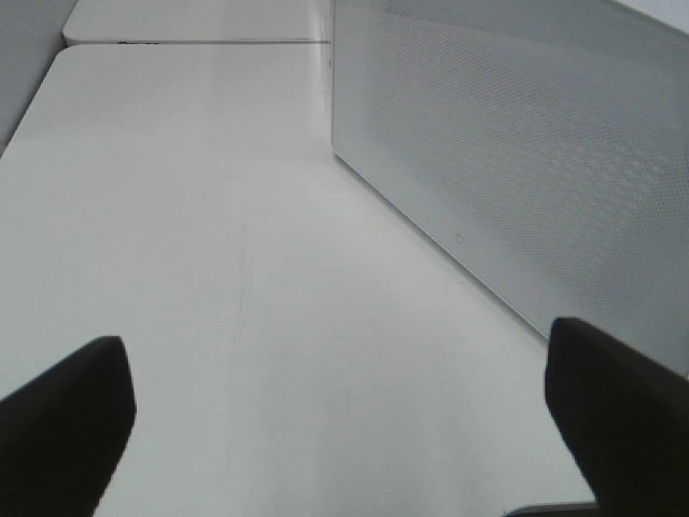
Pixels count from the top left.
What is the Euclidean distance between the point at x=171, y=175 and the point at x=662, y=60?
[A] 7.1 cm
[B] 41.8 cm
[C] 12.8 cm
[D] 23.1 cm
[B]

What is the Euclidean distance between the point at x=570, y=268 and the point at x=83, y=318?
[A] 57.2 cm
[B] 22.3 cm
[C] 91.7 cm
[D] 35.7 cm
[D]

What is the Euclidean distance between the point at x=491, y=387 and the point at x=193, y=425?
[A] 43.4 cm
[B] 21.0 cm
[B]

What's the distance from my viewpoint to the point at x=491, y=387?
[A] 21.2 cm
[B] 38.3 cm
[B]

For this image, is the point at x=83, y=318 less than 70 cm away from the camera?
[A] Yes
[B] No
[A]

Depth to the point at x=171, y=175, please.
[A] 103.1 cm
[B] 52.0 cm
[B]

